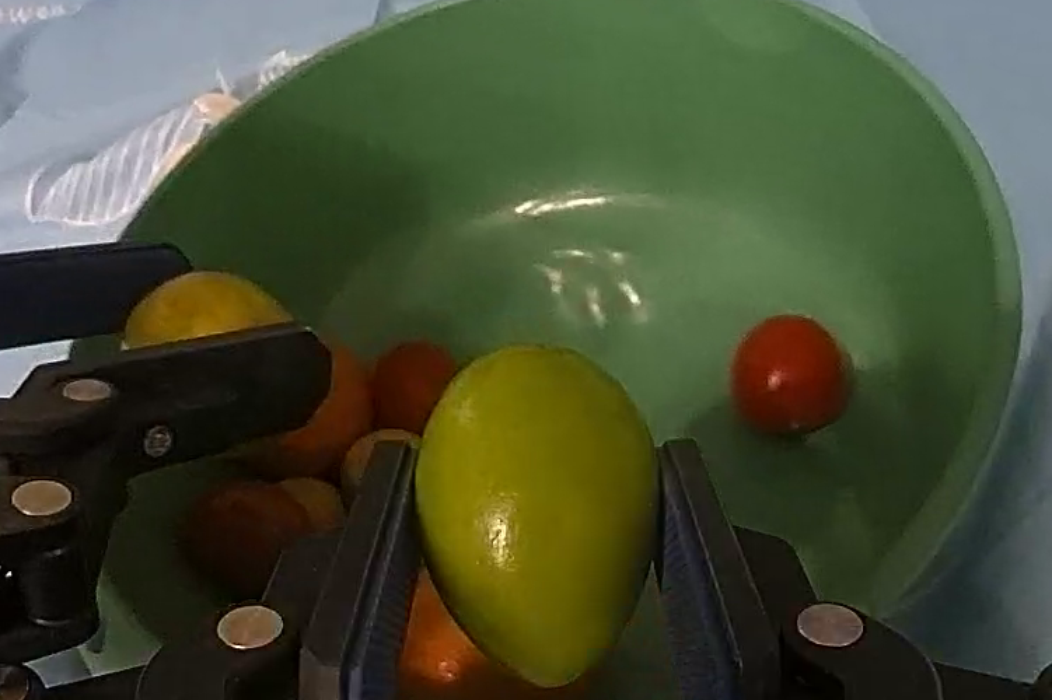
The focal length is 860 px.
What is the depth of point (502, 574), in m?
0.097
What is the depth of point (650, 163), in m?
0.241
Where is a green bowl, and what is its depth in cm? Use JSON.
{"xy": [835, 65], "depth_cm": 19.9}
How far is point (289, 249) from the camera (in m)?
0.249
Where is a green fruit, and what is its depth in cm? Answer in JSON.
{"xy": [535, 513], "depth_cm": 9.8}
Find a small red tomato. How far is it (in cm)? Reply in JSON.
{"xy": [789, 373], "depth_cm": 19.6}
